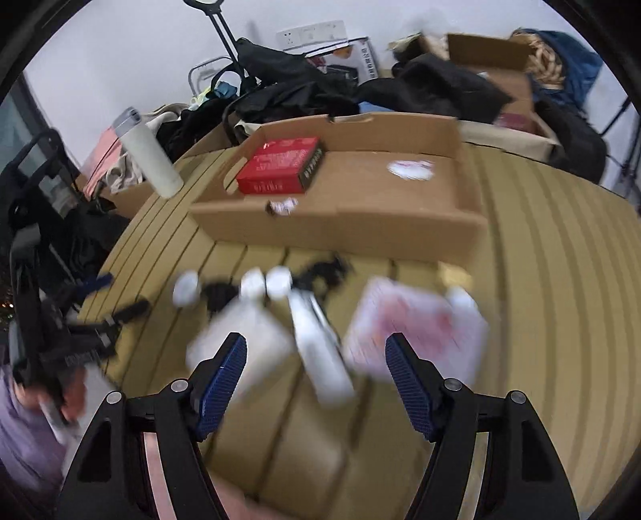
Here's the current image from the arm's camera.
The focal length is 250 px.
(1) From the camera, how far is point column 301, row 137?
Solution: 34.7 centimeters
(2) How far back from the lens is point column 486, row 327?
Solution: 17.2 centimeters
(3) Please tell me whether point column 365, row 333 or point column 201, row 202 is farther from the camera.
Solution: point column 201, row 202
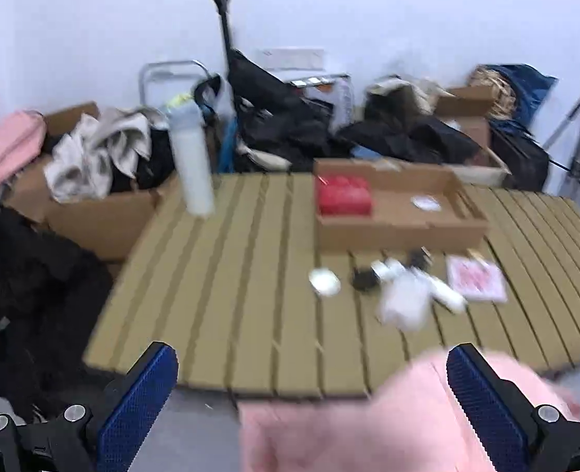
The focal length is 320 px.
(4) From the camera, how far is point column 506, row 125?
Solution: 93.2 centimeters
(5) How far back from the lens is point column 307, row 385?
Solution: 35.3 centimeters
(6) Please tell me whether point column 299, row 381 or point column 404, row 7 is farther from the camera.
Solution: point column 404, row 7
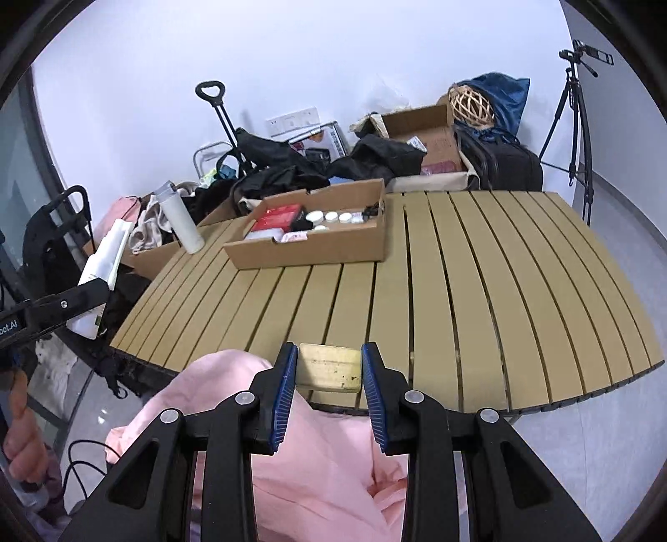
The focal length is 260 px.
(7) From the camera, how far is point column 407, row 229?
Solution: 48.2 centimeters
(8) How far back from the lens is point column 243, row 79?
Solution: 83.5 centimeters
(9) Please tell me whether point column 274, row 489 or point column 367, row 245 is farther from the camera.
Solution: point column 367, row 245
